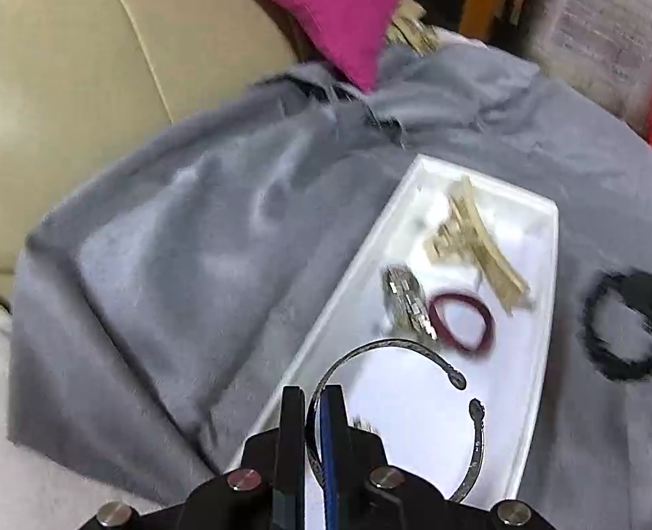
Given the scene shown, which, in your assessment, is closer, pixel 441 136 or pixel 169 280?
pixel 169 280

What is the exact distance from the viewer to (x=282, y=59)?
0.485m

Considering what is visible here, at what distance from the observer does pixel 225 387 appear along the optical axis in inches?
9.62

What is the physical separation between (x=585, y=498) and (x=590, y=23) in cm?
113.3

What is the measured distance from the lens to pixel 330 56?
464mm

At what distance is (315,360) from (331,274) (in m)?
0.085

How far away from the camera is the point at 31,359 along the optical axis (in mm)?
230

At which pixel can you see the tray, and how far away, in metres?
(542, 301), 0.265 metres

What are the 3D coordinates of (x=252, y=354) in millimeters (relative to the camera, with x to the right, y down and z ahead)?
(-48, 57, 260)

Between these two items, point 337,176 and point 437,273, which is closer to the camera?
point 437,273

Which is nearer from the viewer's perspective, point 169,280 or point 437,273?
point 169,280

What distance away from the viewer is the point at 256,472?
78 millimetres

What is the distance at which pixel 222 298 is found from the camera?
0.914ft

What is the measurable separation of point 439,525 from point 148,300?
0.854 feet

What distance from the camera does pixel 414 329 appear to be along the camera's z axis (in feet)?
0.886

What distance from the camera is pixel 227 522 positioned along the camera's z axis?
0.062 metres

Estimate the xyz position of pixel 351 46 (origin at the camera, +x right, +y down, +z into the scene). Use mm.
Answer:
(35, -269, 461)

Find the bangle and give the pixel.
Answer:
(441, 361)

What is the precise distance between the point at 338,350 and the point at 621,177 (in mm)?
607
